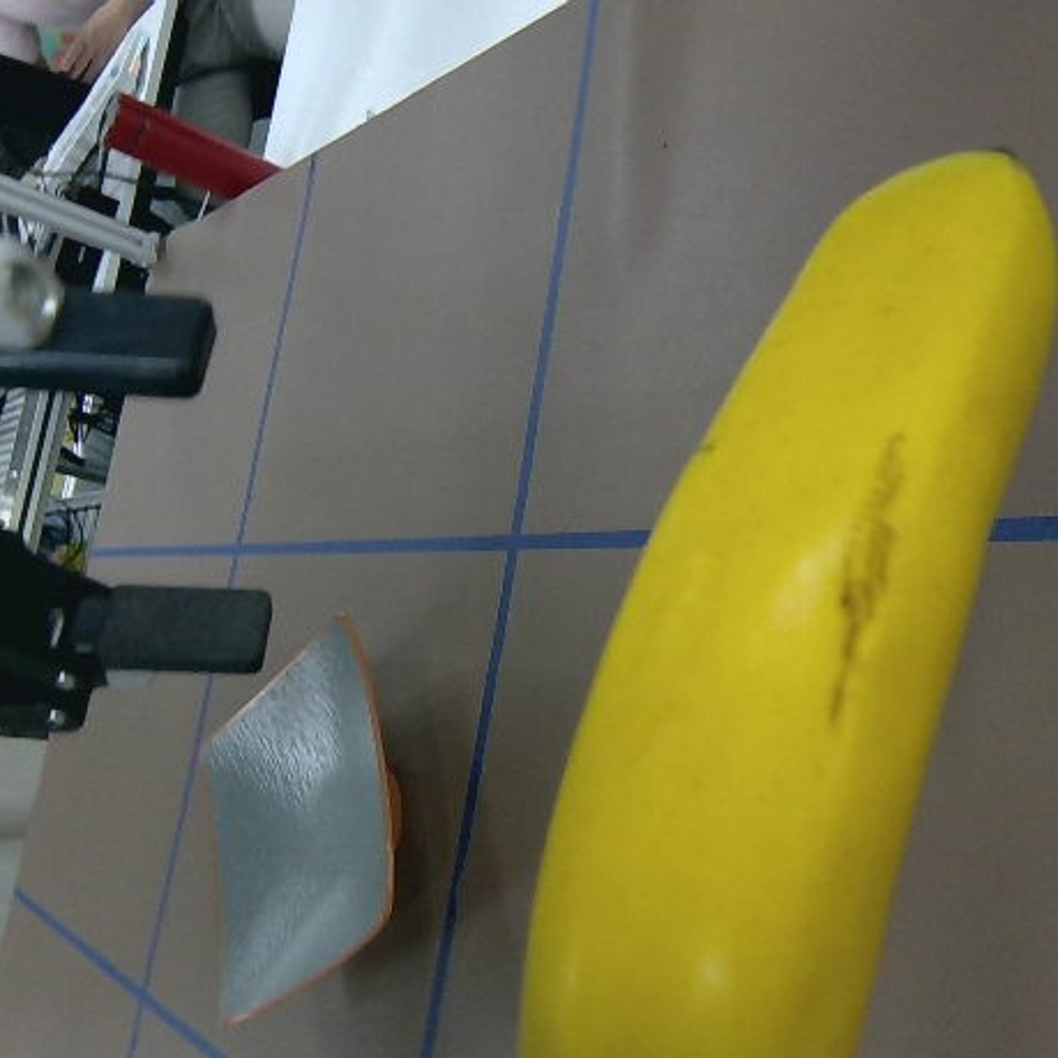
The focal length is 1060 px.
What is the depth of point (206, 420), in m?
1.089
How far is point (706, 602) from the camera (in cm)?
12.4
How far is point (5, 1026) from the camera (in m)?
1.146
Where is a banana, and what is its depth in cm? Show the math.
Location: (736, 800)
Endpoints: (631, 592), (949, 680)
Apparent size = sqrt((949 - 631)**2 + (680 - 592)**2) = 330 px
True size ~ 3.9 cm
Depth = focal length * true size / apparent size = 1060 * 3.9 / 330 = 12.5 cm
